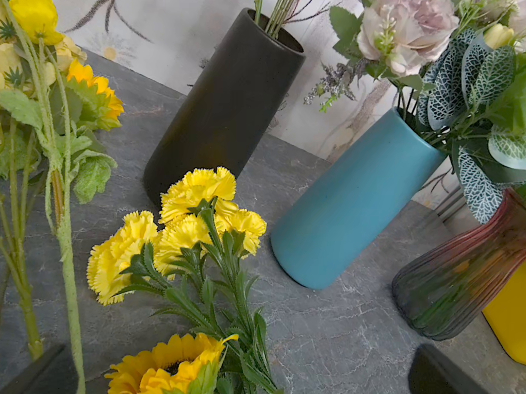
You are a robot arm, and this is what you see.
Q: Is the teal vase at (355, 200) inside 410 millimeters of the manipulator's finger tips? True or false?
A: true
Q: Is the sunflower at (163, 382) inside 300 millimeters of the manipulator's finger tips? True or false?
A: true
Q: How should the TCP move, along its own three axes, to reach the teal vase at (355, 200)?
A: 121 millimeters to the right, 101 millimeters down, 241 millimeters forward
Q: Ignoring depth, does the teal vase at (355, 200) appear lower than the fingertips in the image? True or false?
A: false
